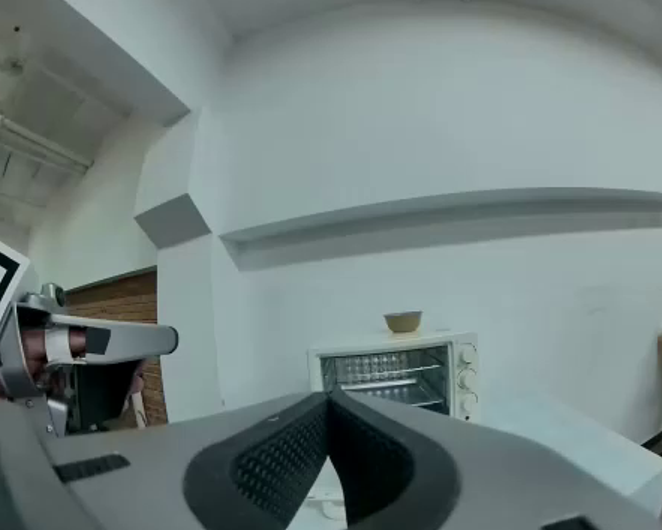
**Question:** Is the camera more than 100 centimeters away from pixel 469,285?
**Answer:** No.

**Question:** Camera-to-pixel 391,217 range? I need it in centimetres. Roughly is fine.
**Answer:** Roughly 95 centimeters.

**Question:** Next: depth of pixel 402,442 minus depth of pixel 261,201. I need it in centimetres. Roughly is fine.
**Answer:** Roughly -95 centimeters.

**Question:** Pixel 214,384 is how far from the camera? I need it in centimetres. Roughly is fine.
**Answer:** Roughly 87 centimeters.

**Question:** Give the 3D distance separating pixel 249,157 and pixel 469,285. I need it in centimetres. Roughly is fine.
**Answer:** Roughly 119 centimeters.

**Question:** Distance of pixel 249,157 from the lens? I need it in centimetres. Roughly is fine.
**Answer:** Roughly 109 centimeters.

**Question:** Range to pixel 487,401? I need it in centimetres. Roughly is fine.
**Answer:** Roughly 68 centimeters.

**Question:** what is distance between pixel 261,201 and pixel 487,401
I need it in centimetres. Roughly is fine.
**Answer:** Roughly 128 centimeters.

